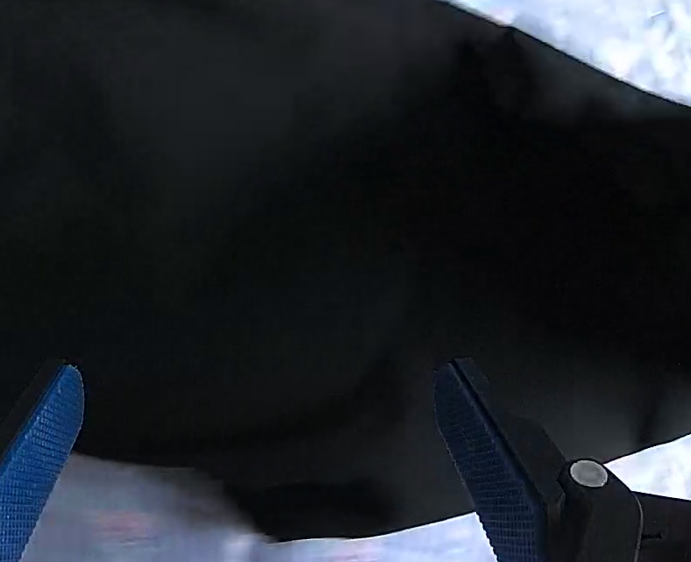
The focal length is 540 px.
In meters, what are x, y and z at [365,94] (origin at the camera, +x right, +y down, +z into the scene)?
(0.011, -0.085, 0.238)

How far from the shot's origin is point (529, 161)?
0.258 m

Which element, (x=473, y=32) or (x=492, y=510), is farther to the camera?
(x=473, y=32)

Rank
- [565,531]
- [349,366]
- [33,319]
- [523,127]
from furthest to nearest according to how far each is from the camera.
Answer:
[523,127], [349,366], [33,319], [565,531]

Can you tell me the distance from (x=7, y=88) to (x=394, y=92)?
17.8cm

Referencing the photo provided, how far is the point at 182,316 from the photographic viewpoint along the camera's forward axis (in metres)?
0.203

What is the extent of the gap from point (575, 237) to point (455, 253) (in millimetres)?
73

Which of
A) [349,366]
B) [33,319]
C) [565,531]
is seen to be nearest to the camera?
[565,531]

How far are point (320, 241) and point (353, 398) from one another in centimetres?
6.6

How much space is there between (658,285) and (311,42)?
0.230 metres

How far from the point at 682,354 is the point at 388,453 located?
0.614 feet

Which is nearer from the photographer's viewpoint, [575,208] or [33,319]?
[33,319]

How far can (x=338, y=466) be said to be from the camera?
0.698 ft

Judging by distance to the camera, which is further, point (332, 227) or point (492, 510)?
point (332, 227)

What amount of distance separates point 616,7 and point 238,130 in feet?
1.039

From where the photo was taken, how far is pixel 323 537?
20.7 cm

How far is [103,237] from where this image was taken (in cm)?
19.2

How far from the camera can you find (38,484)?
83 millimetres

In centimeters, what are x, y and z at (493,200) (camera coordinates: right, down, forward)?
(7.1, -3.7, 24.8)

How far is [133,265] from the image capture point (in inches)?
7.74

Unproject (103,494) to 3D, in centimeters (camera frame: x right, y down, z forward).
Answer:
(-9.4, 9.0, 19.0)

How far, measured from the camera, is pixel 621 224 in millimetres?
271

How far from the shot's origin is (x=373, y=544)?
0.214 m
